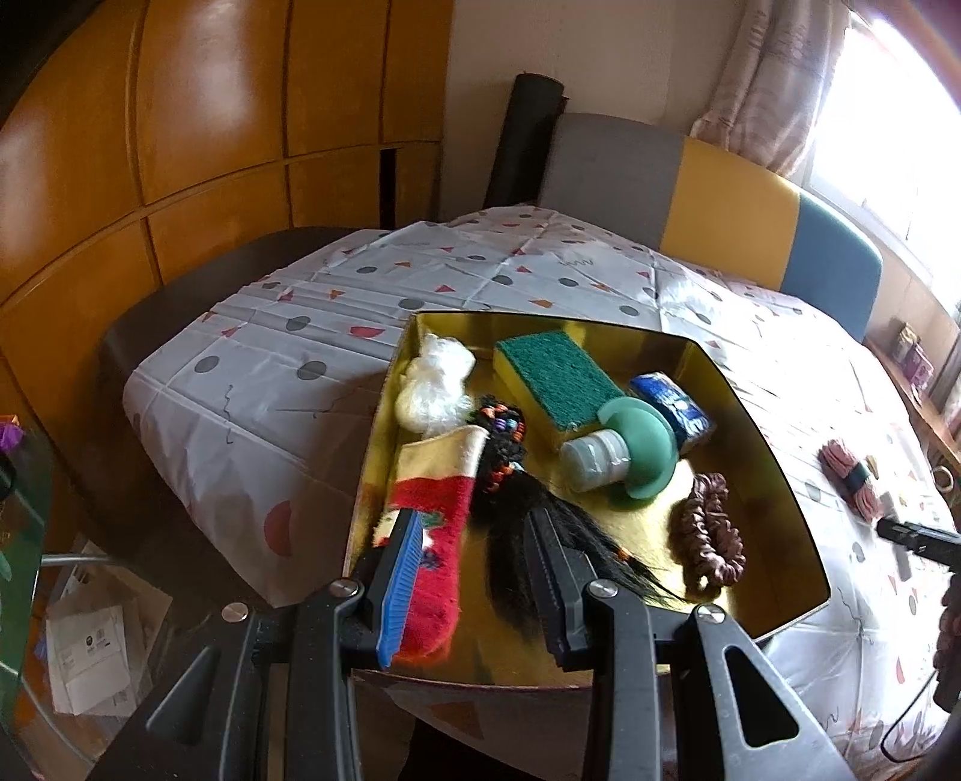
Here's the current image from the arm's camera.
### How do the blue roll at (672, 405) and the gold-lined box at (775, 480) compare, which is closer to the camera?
The gold-lined box.

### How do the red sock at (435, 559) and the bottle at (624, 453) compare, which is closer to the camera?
The red sock.

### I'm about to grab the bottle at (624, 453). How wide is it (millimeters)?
Roughly 46 mm.

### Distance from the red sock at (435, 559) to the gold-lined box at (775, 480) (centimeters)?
Roughly 23.9 cm.

